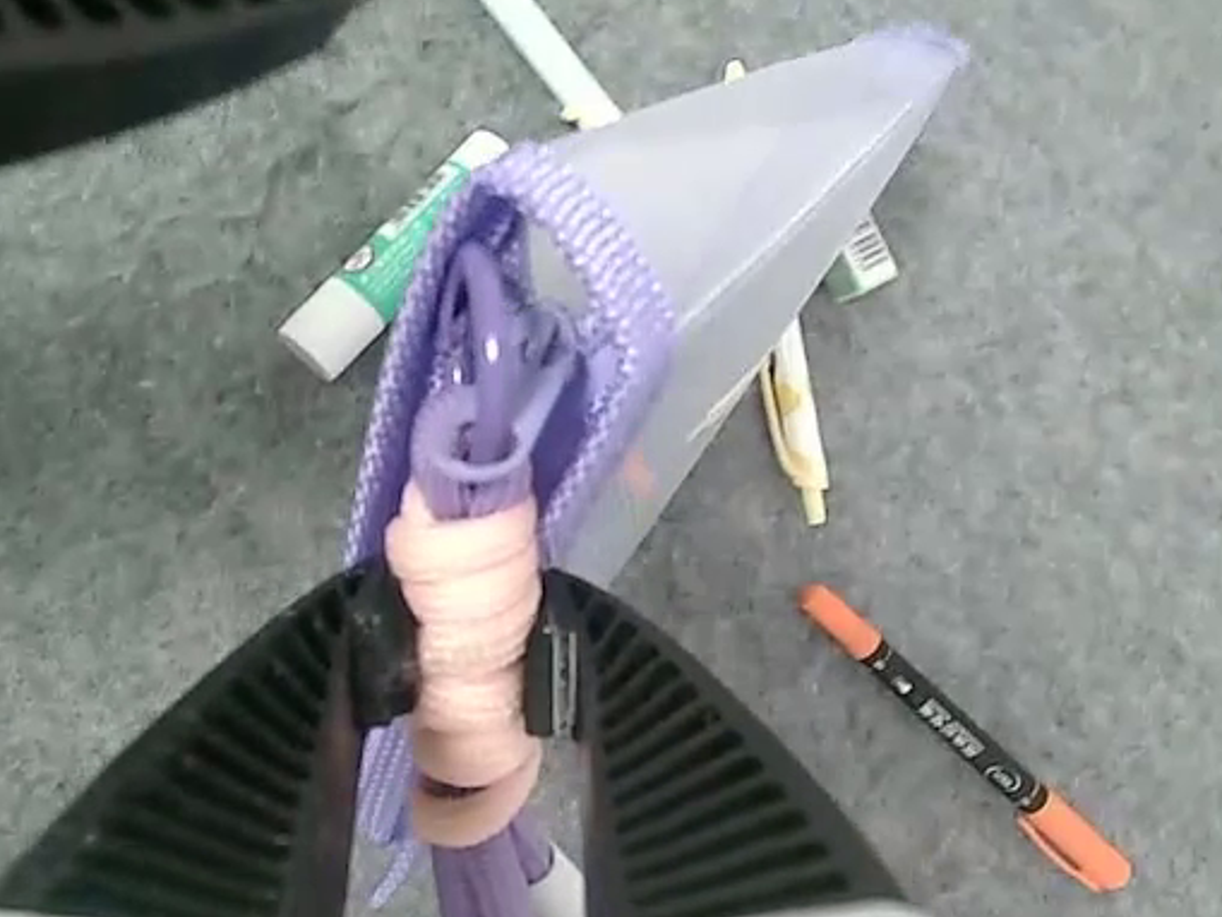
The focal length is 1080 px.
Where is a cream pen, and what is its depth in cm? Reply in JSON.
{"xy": [793, 426], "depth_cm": 33.5}
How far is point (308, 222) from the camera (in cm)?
30.3
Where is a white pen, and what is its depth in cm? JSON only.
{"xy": [517, 3], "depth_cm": 31.6}
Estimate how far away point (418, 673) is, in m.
0.112
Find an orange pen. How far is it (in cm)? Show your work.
Pixel: (961, 738)
Opposite edges: (814, 584), (1119, 890)
Size in pixels = sqrt((1119 - 814)**2 + (890 - 584)**2) = 432 px
Real size ~ 14.0 cm
Depth = focal length * real size / size in pixels = 1080 * 14.0 / 432 = 35.0 cm
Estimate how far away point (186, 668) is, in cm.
28.5
